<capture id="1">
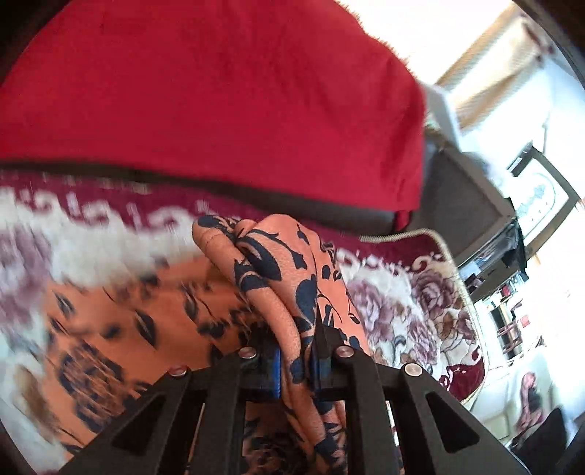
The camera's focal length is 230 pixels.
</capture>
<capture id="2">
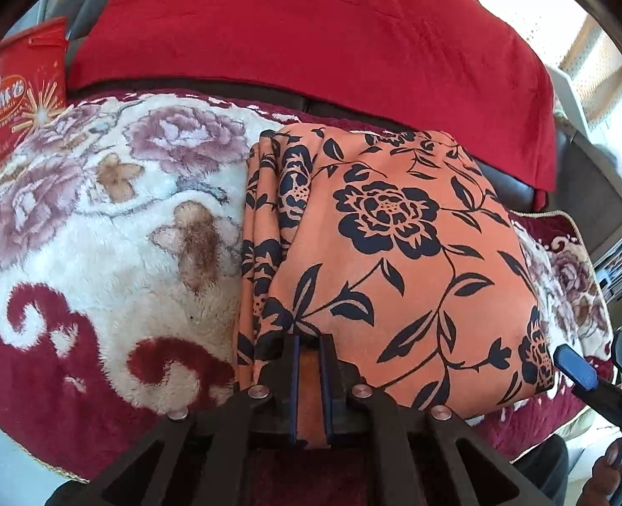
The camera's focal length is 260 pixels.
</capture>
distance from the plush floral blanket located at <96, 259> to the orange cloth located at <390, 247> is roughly 0.180 m
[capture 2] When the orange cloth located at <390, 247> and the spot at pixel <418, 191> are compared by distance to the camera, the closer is the orange cloth located at <390, 247>.
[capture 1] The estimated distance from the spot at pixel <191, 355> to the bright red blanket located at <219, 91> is 0.372 m.
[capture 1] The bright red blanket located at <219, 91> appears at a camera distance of 0.286 m.
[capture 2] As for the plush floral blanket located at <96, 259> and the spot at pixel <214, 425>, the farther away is the plush floral blanket located at <96, 259>.
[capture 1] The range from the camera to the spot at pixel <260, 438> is 0.135 m.
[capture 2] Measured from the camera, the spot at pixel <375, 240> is 0.143 m away.
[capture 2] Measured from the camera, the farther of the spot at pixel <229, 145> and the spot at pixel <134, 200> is the spot at pixel <229, 145>.
